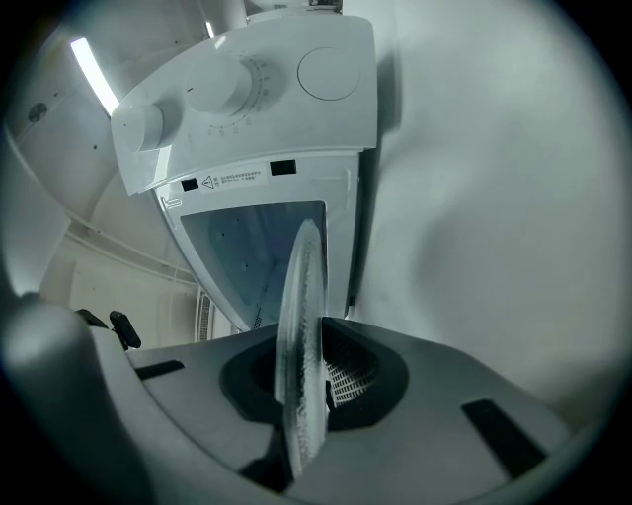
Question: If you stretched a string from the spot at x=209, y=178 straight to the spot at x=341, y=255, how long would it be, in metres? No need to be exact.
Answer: approx 0.16 m

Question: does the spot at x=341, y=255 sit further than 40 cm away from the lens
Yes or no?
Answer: No

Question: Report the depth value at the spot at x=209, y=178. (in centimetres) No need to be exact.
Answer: The camera is 12 cm from the spot at x=209, y=178.

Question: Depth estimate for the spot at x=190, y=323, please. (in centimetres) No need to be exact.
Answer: That's 206 cm.

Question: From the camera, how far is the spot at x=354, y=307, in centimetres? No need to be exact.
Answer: The camera is 25 cm from the spot at x=354, y=307.

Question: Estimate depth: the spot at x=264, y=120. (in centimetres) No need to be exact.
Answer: 7 cm or so.

